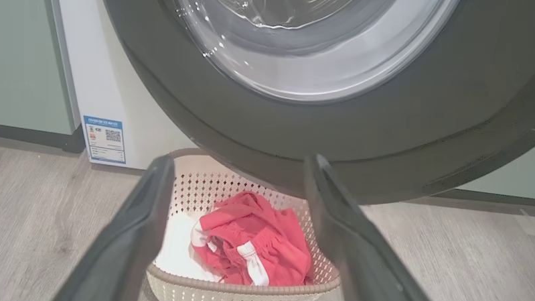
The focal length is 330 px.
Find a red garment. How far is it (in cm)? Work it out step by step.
Pixel: (230, 249)
Endpoints: (193, 235), (305, 240)
Apparent span = √((305 − 193)² + (240 − 235)²) = 112 px
Real span ≈ 17.4 cm
Distance from the camera = focal length × real span / apparent span = 330 × 17.4 / 112 = 51.3 cm
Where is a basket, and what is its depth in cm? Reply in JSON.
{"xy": [209, 183], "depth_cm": 59.7}
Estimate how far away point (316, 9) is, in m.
0.472
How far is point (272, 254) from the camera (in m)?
0.451
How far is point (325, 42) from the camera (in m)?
0.494
